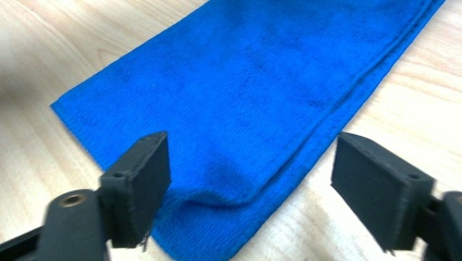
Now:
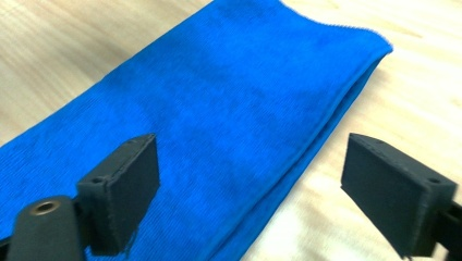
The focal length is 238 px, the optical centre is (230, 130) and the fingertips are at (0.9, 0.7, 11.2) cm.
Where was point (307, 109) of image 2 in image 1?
[386, 25]
